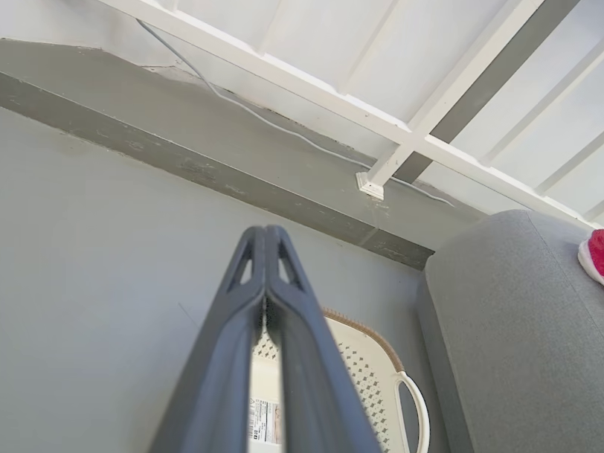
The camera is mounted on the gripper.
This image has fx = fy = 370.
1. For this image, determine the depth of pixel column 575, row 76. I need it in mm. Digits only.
797
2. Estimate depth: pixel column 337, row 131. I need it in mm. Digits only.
1075
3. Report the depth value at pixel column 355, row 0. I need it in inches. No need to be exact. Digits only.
35
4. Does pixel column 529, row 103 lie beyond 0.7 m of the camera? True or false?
true
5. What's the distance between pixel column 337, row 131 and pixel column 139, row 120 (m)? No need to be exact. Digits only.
0.58
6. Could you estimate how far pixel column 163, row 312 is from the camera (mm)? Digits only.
552
